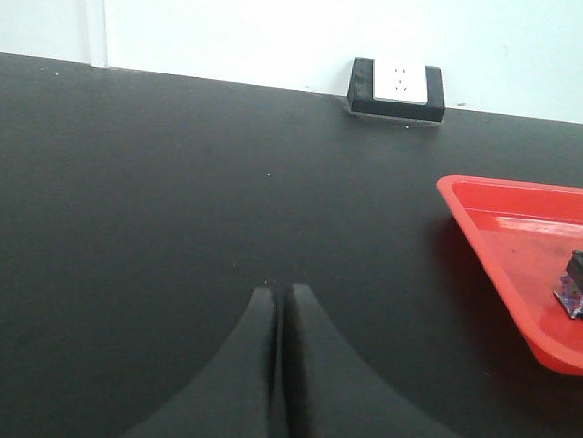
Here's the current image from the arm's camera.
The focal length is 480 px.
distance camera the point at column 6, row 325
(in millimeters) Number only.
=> 302
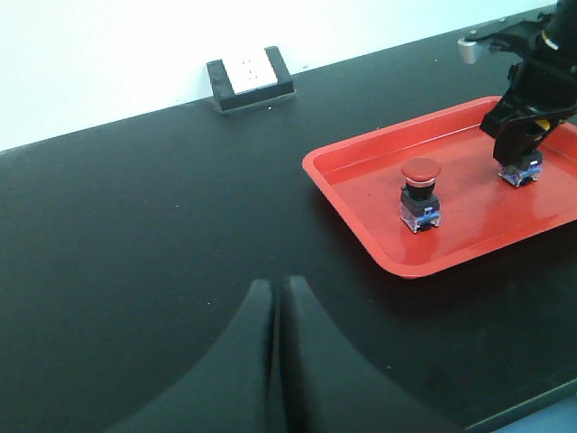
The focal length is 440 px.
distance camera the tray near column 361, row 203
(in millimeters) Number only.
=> 545
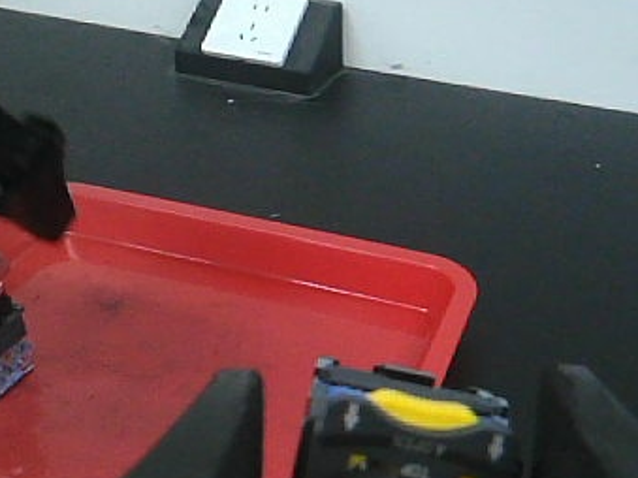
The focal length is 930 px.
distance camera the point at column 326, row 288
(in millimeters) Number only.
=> 623
